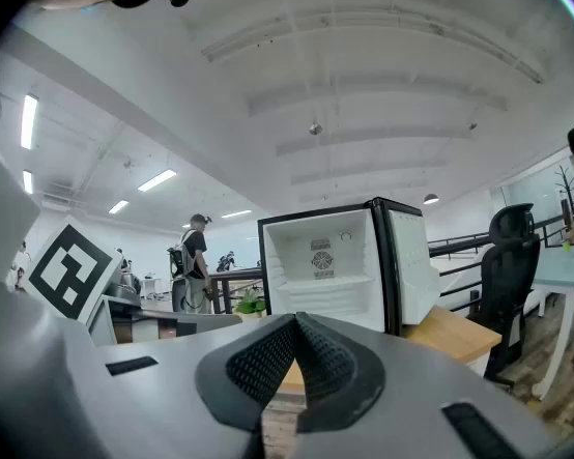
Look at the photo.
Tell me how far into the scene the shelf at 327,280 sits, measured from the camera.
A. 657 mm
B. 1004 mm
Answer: A. 657 mm
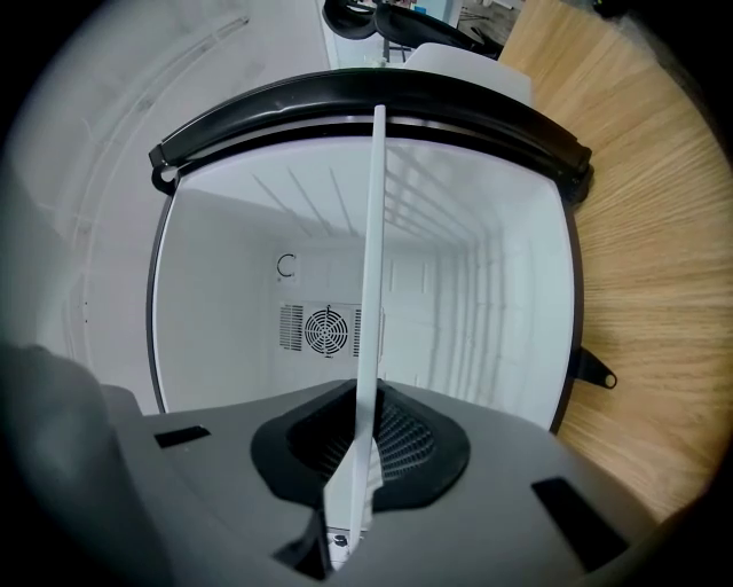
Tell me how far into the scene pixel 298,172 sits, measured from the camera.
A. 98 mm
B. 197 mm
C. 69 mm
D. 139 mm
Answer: D. 139 mm
